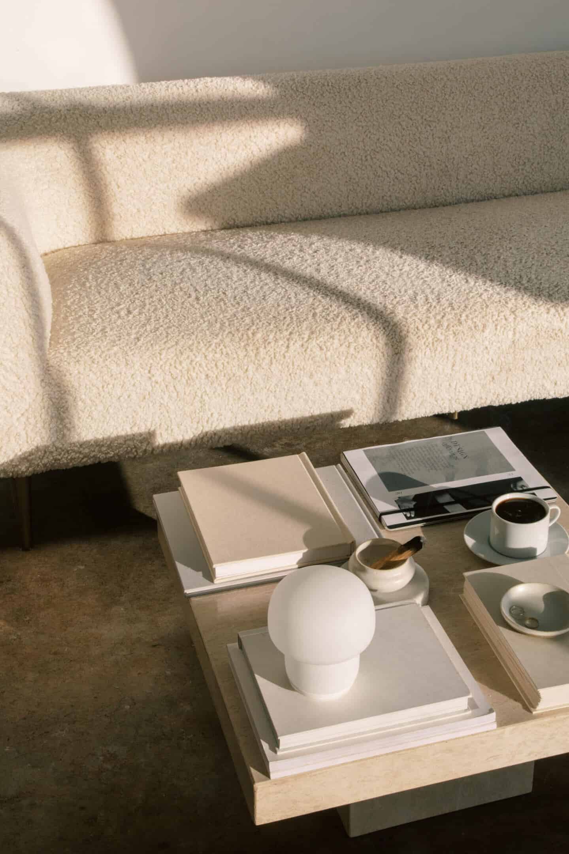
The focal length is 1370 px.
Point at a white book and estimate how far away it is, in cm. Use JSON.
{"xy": [368, 739], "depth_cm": 159.9}
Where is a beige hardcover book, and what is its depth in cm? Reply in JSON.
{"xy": [264, 516], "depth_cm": 196.1}
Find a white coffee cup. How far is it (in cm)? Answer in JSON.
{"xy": [521, 530], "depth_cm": 187.5}
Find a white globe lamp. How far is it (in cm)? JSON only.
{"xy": [321, 628], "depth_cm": 157.3}
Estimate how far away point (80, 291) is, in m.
2.673
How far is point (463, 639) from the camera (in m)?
1.771
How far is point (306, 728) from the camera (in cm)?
158.8
